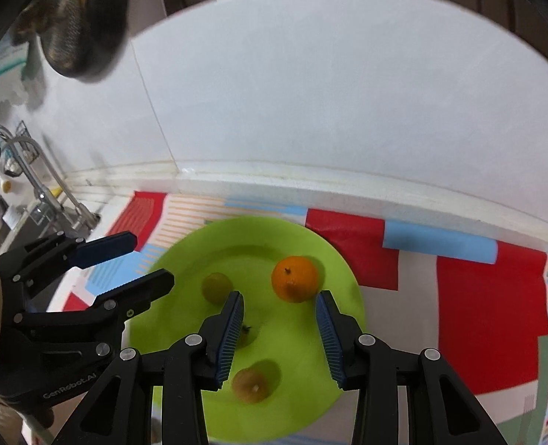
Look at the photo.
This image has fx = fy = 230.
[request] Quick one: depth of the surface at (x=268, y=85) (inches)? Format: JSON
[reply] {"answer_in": 7.0}
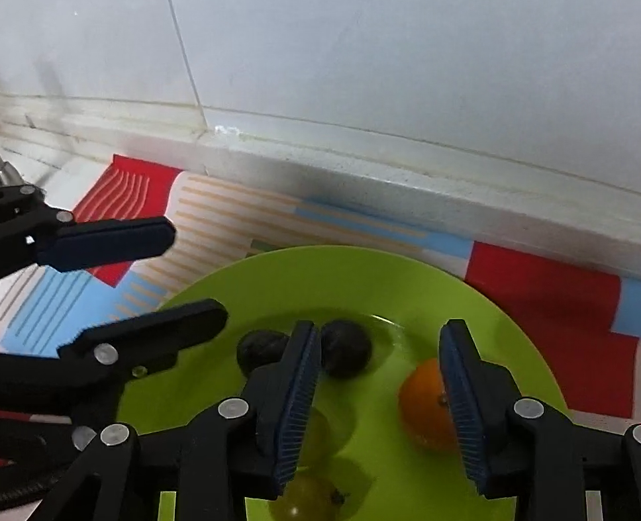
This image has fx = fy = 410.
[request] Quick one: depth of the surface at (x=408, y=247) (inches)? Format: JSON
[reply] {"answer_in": 8.4}
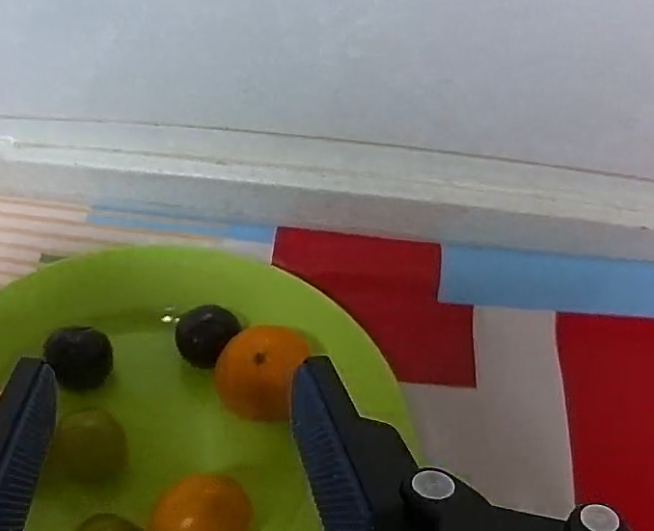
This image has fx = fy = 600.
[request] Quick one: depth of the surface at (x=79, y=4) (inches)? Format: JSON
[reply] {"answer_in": 9.5}
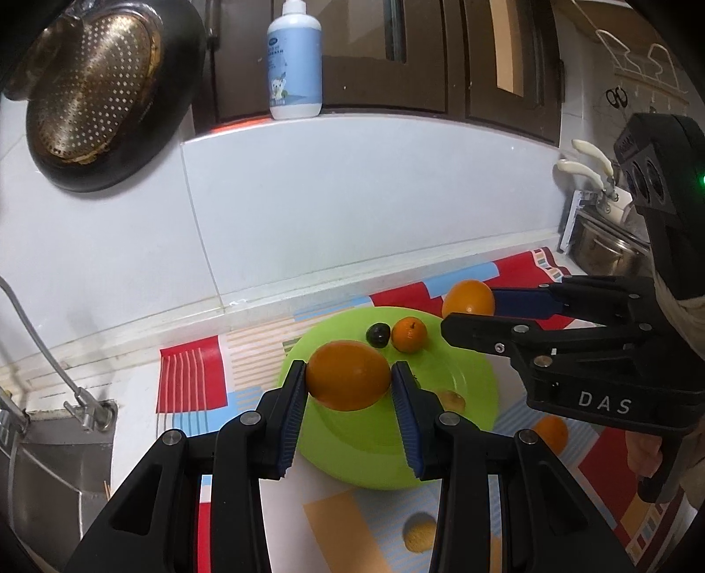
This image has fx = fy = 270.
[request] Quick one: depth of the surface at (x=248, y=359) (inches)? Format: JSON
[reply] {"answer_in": 11.6}
